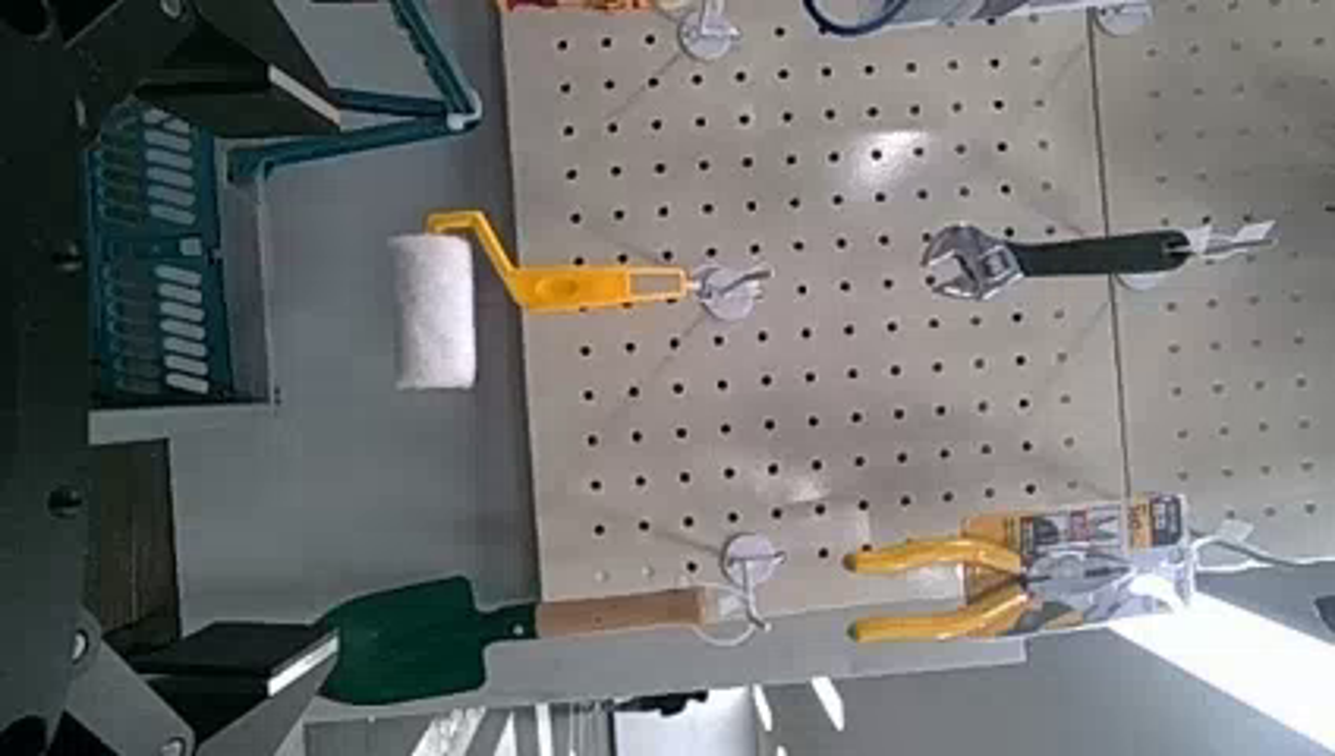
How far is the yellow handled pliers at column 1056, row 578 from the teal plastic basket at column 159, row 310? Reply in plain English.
The estimated distance from the teal plastic basket at column 159, row 310 to the yellow handled pliers at column 1056, row 578 is 48.5 cm.
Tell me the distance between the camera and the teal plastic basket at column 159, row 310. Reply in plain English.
The teal plastic basket at column 159, row 310 appears at a camera distance of 33.3 cm.
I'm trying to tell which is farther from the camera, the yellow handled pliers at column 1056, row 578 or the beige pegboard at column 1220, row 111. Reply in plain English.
Of the yellow handled pliers at column 1056, row 578 and the beige pegboard at column 1220, row 111, the camera is farther from the beige pegboard.
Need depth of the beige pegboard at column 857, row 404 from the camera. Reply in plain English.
The beige pegboard at column 857, row 404 has a depth from the camera of 44.7 cm.
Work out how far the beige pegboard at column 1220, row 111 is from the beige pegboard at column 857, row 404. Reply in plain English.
Taking depth into account, the beige pegboard at column 1220, row 111 and the beige pegboard at column 857, row 404 are 32.4 cm apart.
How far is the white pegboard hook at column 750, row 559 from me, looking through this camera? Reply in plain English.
In this image, the depth of the white pegboard hook at column 750, row 559 is roughly 43.9 cm.
